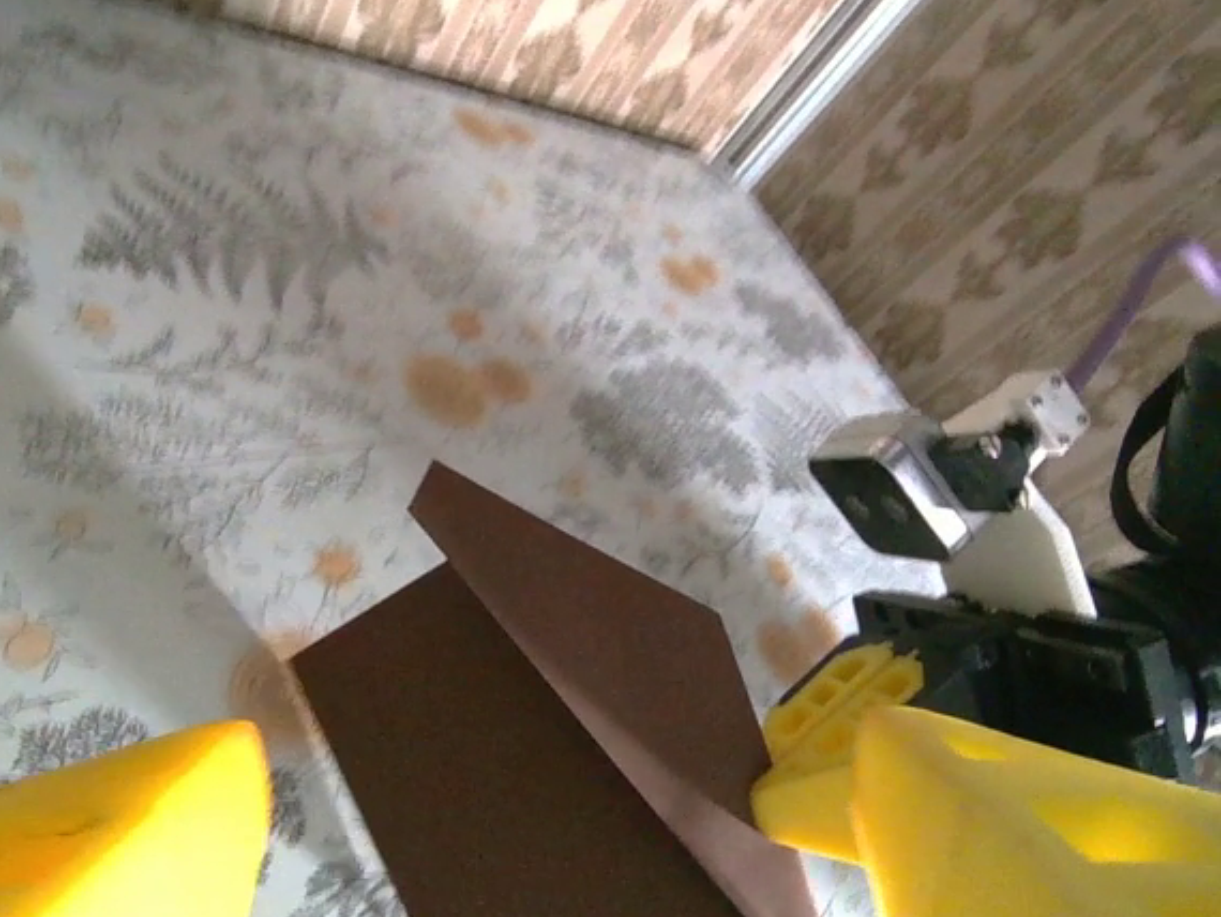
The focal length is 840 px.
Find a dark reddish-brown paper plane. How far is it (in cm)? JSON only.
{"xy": [538, 718], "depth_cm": 23.1}
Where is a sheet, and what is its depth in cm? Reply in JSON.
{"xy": [196, 279], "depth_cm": 36.1}
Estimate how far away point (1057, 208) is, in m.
0.682
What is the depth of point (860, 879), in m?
0.367
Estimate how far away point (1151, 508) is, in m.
0.263
